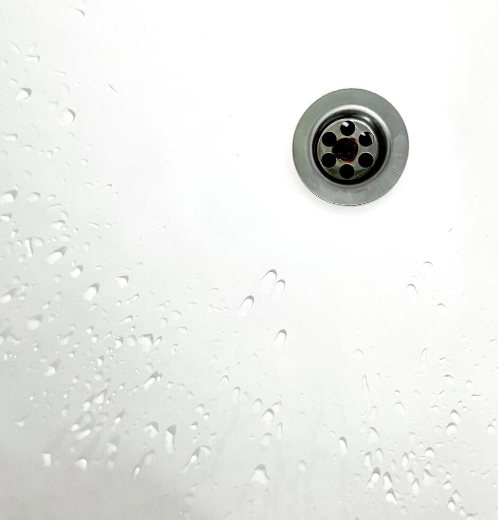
In reality, the drain strainer located at x=350, y=147 is 70mm wide.
The drain strainer located at x=350, y=147 is at a depth of 466mm.
